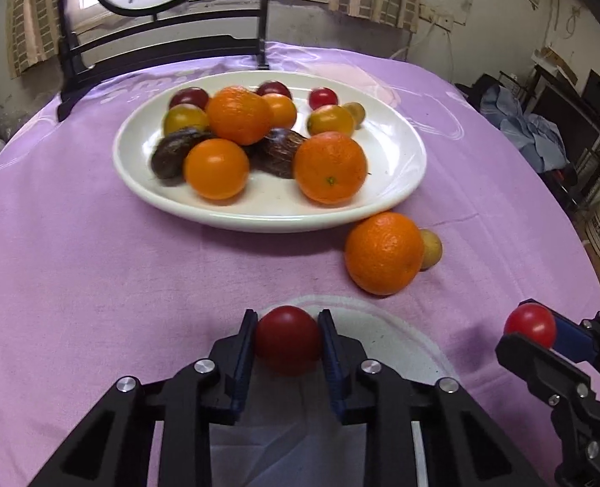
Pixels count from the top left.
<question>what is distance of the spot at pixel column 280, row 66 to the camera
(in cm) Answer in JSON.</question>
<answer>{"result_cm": 36.0}</answer>
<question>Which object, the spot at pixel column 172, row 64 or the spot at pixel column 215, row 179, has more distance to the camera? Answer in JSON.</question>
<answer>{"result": "spot at pixel column 172, row 64"}</answer>
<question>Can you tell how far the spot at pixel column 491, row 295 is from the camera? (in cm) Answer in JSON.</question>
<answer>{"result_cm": 15.3}</answer>
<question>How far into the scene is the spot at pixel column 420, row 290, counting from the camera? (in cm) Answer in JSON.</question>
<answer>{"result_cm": 14.8}</answer>
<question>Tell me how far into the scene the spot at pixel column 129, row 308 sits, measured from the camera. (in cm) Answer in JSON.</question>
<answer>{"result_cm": 11.7}</answer>
